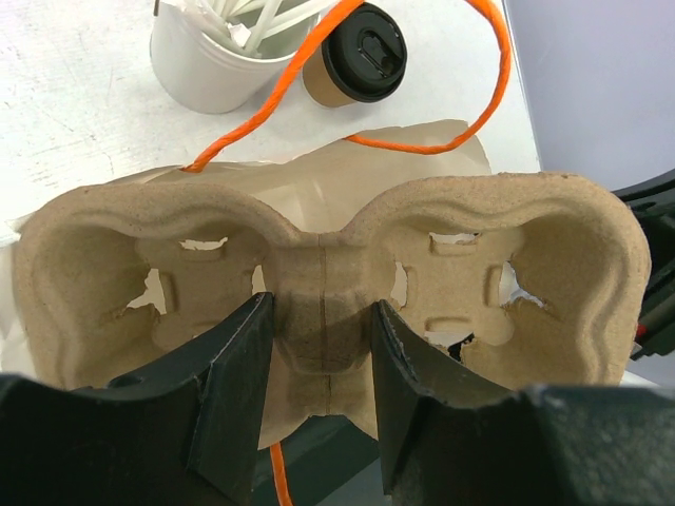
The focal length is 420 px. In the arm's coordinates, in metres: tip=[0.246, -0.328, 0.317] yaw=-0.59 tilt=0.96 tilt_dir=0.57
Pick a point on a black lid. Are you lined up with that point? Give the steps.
Black lid: pixel (364, 52)
Where the gripper would land, going straight down: (321, 305)
Error right in the picture ≈ 0.136 m
Error up in the picture ≈ 0.194 m
Picture right, in the arm's axes = (cos(yaw), sin(yaw)) = (cos(-0.59), sin(-0.59)) = (0.831, -0.556)
Picture up, in the arm's axes = (-sin(yaw), cos(yaw)) = (0.556, 0.831)
Move = error right × picture right + error up × picture up = 0.136 × (0.831, -0.556) + 0.194 × (0.556, 0.831) = (0.221, 0.086) m
New position = tip + move = (0.246, -0.328) + (0.221, 0.086) = (0.467, -0.242) m
Distance to move = √(0.221² + 0.086²) = 0.237 m
Lined up (within 0.02 m)? 0.237 ≥ 0.02, so no
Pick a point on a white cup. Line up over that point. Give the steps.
White cup: pixel (207, 78)
Where the gripper would land, going straight down: (321, 305)
Error right in the picture ≈ -0.001 m
Error up in the picture ≈ 0.150 m
Picture right, in the arm's axes = (cos(yaw), sin(yaw)) = (cos(-0.59), sin(-0.59)) = (0.831, -0.556)
Picture up, in the arm's axes = (-sin(yaw), cos(yaw)) = (0.556, 0.831)
Move = error right × picture right + error up × picture up = -0.001 × (0.831, -0.556) + 0.150 × (0.556, 0.831) = (0.083, 0.125) m
New position = tip + move = (0.246, -0.328) + (0.083, 0.125) = (0.329, -0.203) m
Distance to move = √(0.083² + 0.125²) = 0.150 m
Lined up before moving (within 0.02 m)? 0.150 ≥ 0.02, so no
